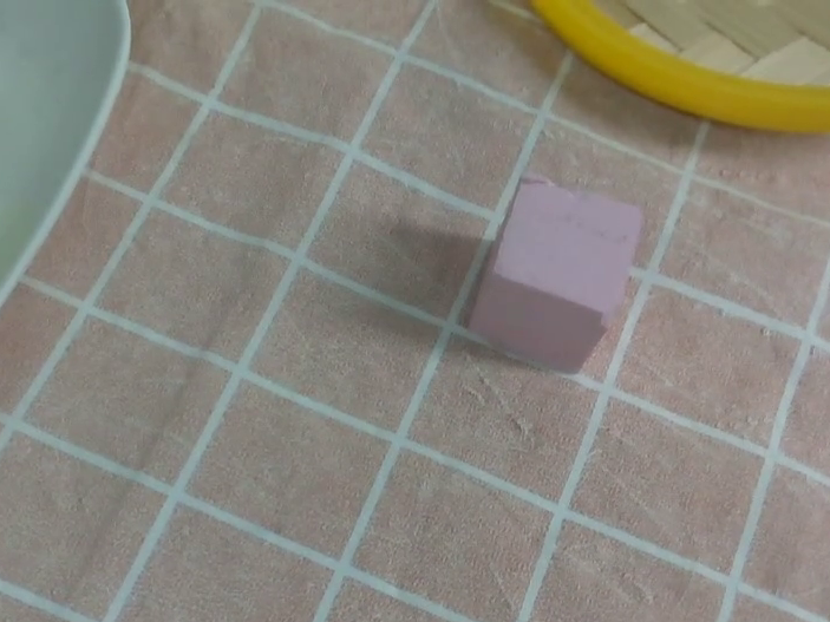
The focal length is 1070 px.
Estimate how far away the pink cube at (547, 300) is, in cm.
28.6
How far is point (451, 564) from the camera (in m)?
0.28
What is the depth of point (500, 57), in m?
0.35
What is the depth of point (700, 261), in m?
0.32
